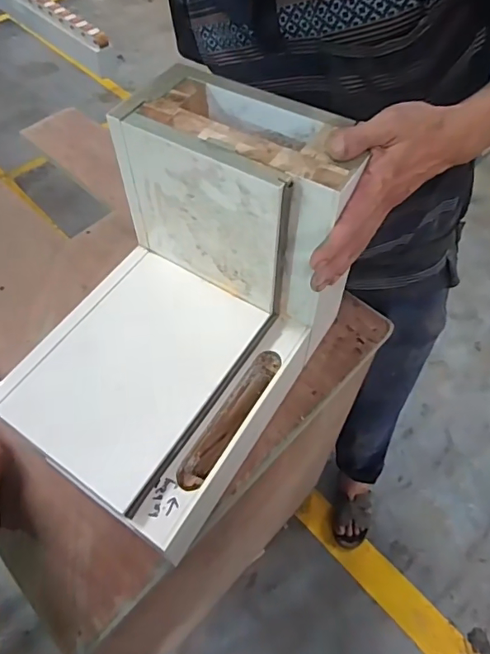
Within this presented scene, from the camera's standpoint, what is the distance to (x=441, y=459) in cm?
155.2

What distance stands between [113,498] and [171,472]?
0.12 m

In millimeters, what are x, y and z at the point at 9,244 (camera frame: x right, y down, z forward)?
(-403, -143, 781)

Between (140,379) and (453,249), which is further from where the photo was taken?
(453,249)

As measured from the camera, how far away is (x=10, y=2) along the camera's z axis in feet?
4.09

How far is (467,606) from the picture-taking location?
134.0 cm

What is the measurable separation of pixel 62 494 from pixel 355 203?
18.00 inches

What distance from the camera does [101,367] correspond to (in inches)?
22.54

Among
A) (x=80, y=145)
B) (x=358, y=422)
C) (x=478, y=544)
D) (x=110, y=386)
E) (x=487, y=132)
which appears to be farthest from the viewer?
(x=478, y=544)

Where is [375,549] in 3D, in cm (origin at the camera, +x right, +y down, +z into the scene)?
(34.7, 59.9, 139.1)

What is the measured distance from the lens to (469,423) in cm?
165.7

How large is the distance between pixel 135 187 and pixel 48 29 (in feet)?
3.24

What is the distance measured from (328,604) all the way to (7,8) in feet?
6.17

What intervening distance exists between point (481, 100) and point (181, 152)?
27.2 centimetres

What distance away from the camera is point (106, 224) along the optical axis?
79.1 centimetres

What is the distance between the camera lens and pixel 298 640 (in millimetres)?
1295

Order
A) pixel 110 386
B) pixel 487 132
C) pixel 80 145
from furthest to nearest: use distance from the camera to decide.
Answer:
pixel 80 145 > pixel 110 386 > pixel 487 132

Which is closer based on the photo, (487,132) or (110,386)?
(487,132)

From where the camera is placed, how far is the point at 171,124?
0.45 m

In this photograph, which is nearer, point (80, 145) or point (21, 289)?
point (21, 289)

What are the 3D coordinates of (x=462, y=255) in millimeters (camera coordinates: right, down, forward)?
(774, -271, 1786)

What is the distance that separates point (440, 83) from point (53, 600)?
666 millimetres

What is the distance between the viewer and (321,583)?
53.29 inches
